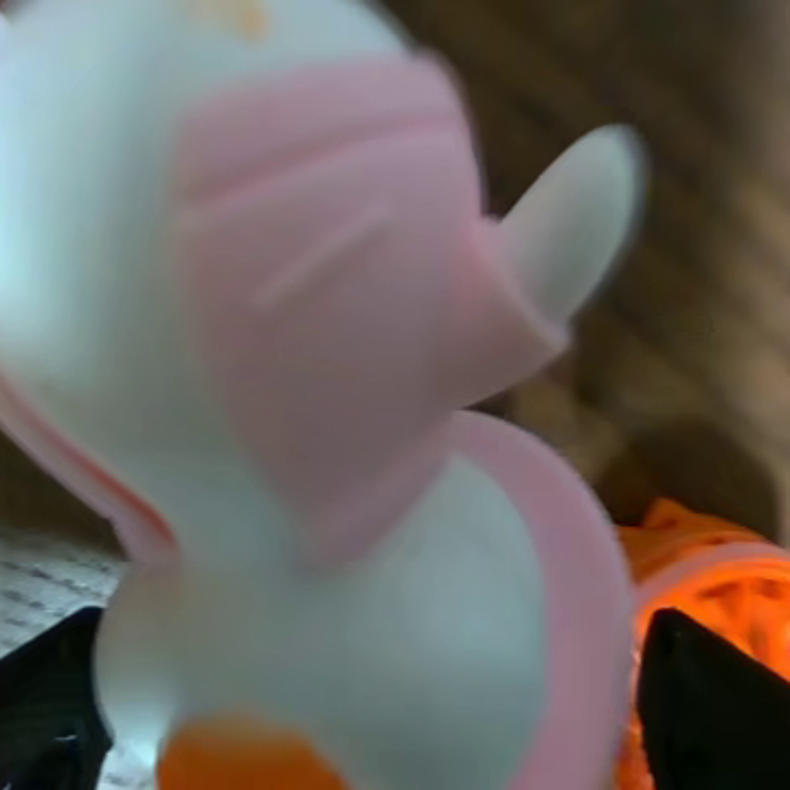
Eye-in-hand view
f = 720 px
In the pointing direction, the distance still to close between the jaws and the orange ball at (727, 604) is 1.7 centimetres.
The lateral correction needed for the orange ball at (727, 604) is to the right.
